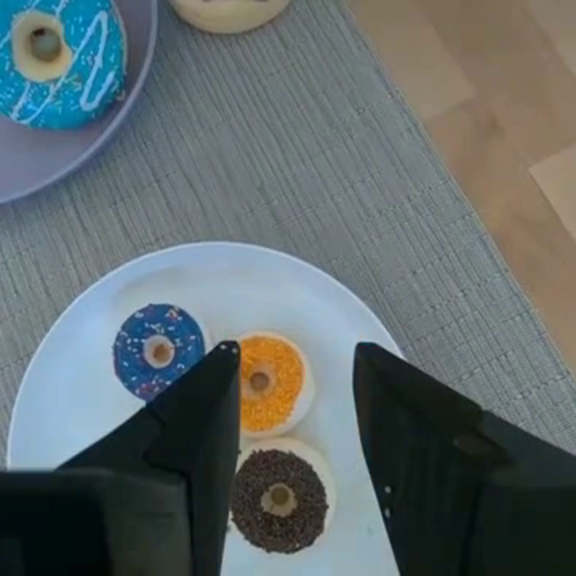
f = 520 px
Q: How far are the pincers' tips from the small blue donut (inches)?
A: 5.9 in.
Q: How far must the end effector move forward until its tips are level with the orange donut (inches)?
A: 4.3 in.
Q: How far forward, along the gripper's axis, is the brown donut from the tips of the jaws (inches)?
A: 3.2 in.
